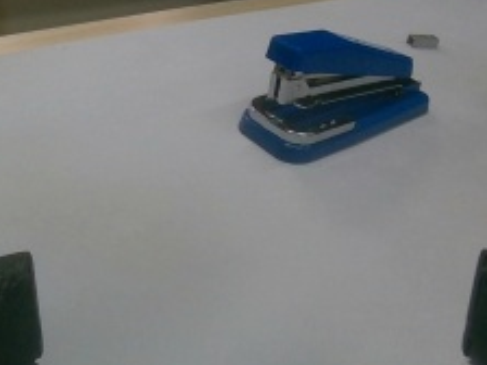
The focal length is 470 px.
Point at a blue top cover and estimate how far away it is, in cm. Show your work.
Position in the image: (318, 51)
Endpoints: (338, 72), (340, 35)
Span in the image = √((340 − 338)² + (72 − 35)²) = 37 px
True span ≈ 2.1 cm
Distance = focal length × true span / span in the image = 470 × 2.1 / 37 = 26.7 cm
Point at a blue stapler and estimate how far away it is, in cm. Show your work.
Position in the image: (344, 94)
Endpoints: (321, 158), (356, 41)
Span in the image = √((356 − 321)² + (158 − 41)²) = 122 px
True span ≈ 6.7 cm
Distance = focal length × true span / span in the image = 470 × 6.7 / 122 = 25.8 cm
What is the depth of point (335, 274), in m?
0.207
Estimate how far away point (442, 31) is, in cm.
45.2
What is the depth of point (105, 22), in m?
0.489
